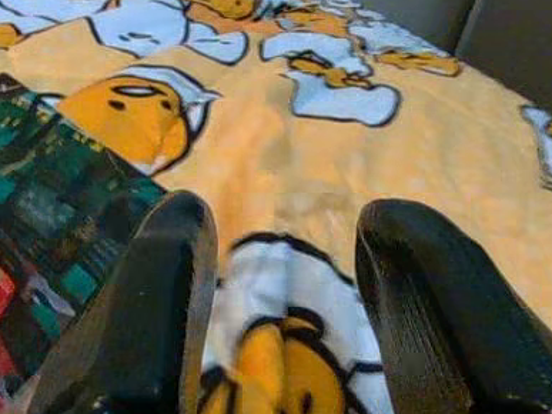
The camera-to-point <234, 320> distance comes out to 10 inches.
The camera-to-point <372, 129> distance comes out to 18 inches.
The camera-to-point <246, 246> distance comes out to 11 inches.
